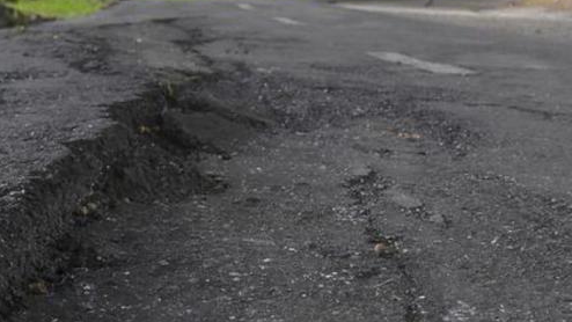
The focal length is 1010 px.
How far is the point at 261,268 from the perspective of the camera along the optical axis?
2697 millimetres

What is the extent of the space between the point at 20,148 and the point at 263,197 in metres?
0.82

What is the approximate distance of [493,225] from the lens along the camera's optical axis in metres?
3.22

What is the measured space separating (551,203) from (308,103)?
7.32 feet

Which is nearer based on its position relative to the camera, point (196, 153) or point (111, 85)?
point (196, 153)

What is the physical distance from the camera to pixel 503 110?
18.4ft

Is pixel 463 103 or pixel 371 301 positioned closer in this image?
pixel 371 301

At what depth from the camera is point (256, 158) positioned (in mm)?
4060

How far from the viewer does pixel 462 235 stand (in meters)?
3.09

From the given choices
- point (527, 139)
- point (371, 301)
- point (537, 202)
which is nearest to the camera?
point (371, 301)

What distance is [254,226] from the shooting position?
3.09 metres

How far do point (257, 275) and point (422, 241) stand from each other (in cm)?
61

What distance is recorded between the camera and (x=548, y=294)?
2582mm

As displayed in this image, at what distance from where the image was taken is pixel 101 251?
2.71 metres

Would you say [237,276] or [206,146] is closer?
[237,276]

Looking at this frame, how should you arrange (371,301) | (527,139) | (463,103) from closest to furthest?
(371,301)
(527,139)
(463,103)

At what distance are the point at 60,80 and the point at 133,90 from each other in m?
0.56

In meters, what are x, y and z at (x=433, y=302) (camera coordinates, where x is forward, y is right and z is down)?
(2.50, 0.37, 0.35)

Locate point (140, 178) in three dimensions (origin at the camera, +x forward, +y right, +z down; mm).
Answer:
(3432, -492, 60)

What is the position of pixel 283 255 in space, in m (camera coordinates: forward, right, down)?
(2.81, -0.01, 0.26)

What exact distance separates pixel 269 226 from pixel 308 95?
281 cm

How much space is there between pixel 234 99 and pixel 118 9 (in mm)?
9410

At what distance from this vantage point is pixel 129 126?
12.6ft
